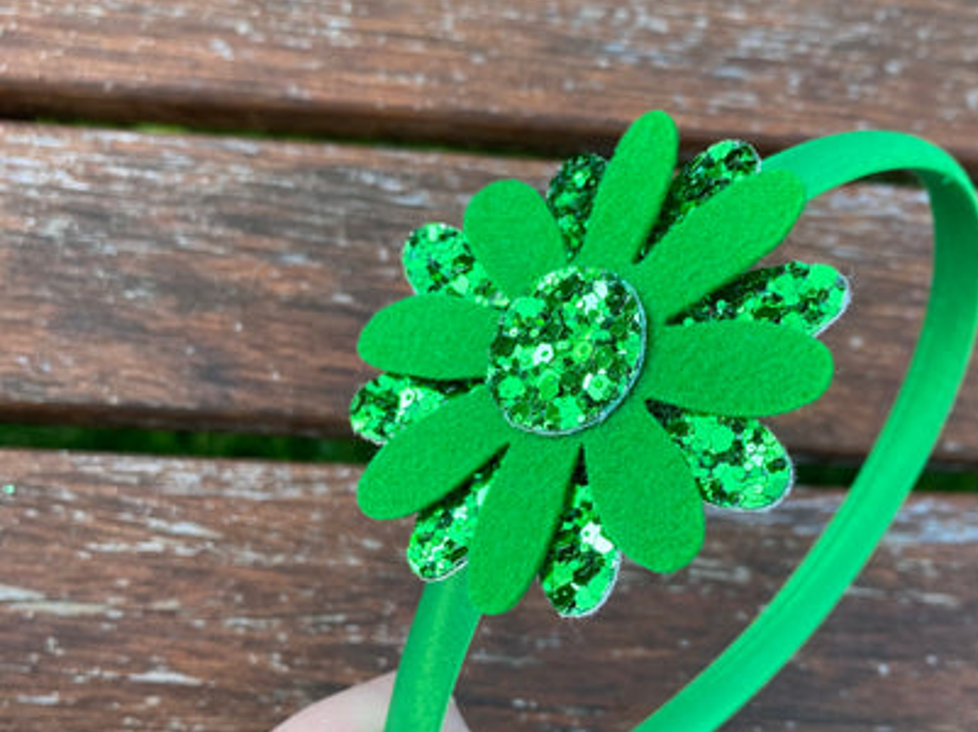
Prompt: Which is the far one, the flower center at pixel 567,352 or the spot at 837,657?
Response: The spot at 837,657.

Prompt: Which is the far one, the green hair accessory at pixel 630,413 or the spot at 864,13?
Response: The spot at 864,13.

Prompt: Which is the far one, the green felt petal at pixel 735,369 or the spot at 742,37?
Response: The spot at 742,37.

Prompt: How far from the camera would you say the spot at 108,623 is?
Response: Roughly 34.2 cm.

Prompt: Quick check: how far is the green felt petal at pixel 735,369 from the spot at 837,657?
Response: Roughly 11.7 cm.

